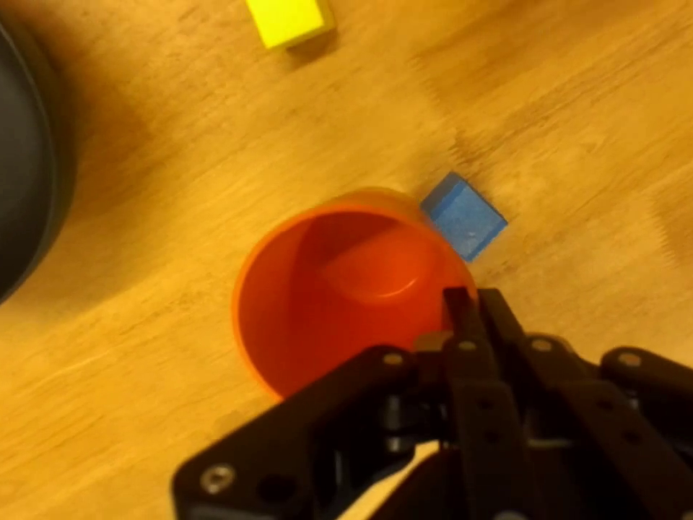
Estimate depth: the blue block near x=465, y=218. Answer in cm.
=> 25.8 centimeters
Compute the norm of the vector from point x=113, y=344 to the blue block near x=465, y=218. Answer in cm.
=> 21.2 centimeters
Would you say point x=113, y=344 or point x=364, y=325 is farther from the camera?
=> Point x=113, y=344
Work out how far point x=151, y=55 is from the camera's viewpoint. Answer in cm.
=> 26.3 centimeters
